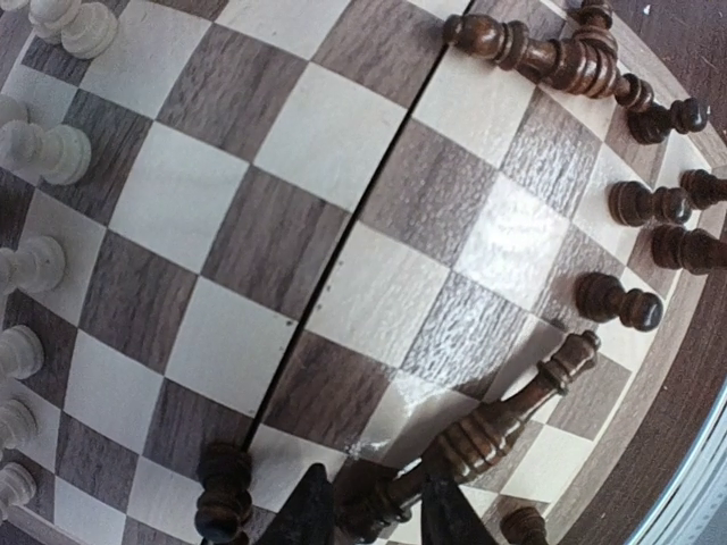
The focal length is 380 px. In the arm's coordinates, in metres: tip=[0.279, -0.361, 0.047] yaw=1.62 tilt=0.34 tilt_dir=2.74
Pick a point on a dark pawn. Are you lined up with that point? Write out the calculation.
Dark pawn: pixel (602, 298)
Spot straight below the gripper: (371, 456)
Gap right in the image ≈ 0.068 m
Gap up in the image ≈ 0.048 m
Image right, in the arm's axes = (cos(yaw), sin(yaw)) = (cos(1.62), sin(1.62)) = (-0.049, 0.999)
Image up, in the arm's axes = (-sin(yaw), cos(yaw)) = (-0.999, -0.049)
Move = gap right · image right + gap up · image up = 0.068 · (-0.049, 0.999) + 0.048 · (-0.999, -0.049) = (-0.051, 0.066) m
Goal = tip + move = (0.279, -0.361) + (-0.051, 0.066) = (0.228, -0.295) m
Length of the move = √((-0.051)² + 0.066²) = 0.083 m
Lined up (within 0.02 m)? 0.083 ≥ 0.02, so no
